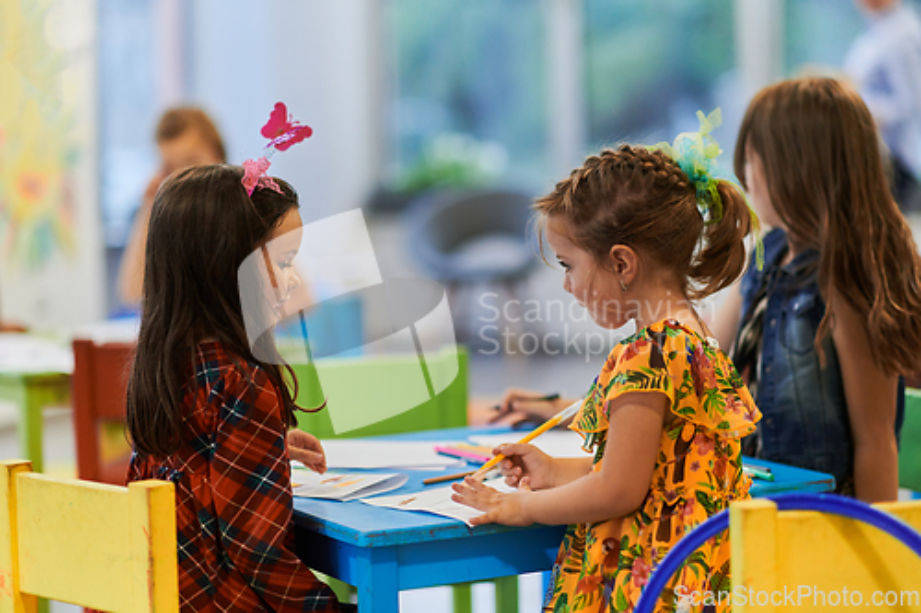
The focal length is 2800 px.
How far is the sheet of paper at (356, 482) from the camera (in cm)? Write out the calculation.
Opposite edges: (290, 476), (405, 482)
Real size ≈ 12.5 cm
Size in pixels = sqrt((405 - 290)^2 + (482 - 476)^2) = 115 px
Depth = focal length * real size / size in pixels = 2800 * 12.5 / 115 = 304.3 cm
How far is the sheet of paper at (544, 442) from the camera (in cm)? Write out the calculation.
Opposite edges: (469, 440), (583, 440)
Real size ≈ 13.4 cm
Size in pixels = 583 - 469 = 114 px
Depth = focal length * real size / size in pixels = 2800 * 13.4 / 114 = 329.1 cm
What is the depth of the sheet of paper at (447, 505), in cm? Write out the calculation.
Opposite edges: (361, 501), (504, 478)
Real size ≈ 15.2 cm
Size in pixels = sqrt((504 - 361)^2 + (501 - 478)^2) = 145 px
Depth = focal length * real size / size in pixels = 2800 * 15.2 / 145 = 293.5 cm
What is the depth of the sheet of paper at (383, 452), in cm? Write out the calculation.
Opposite edges: (326, 462), (463, 462)
Real size ≈ 15.7 cm
Size in pixels = 463 - 326 = 137 px
Depth = focal length * real size / size in pixels = 2800 * 15.7 / 137 = 320.9 cm
